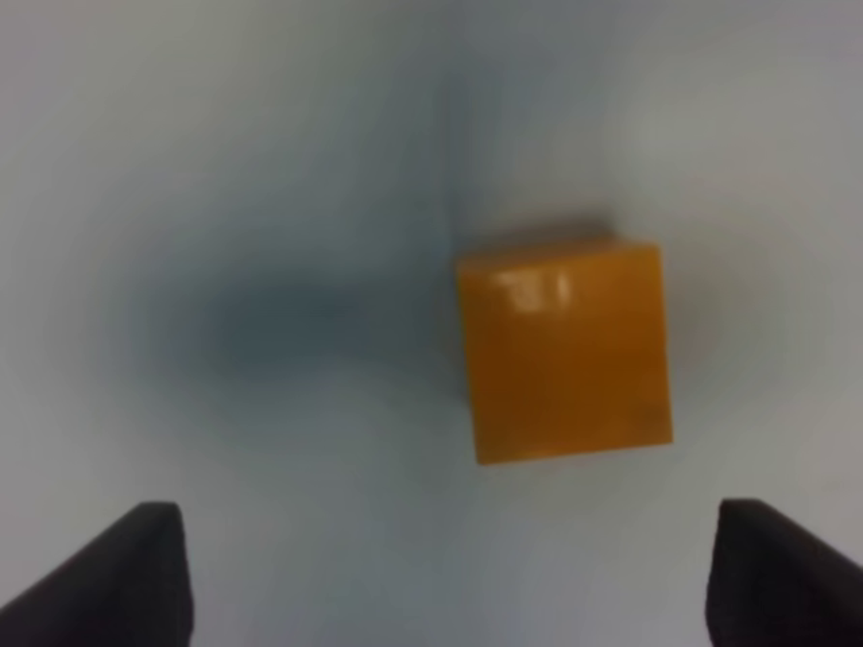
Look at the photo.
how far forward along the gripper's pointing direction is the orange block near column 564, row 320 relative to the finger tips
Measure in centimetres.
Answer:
4.9 centimetres
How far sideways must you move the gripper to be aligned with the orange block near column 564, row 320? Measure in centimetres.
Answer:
Right: 2.2 centimetres
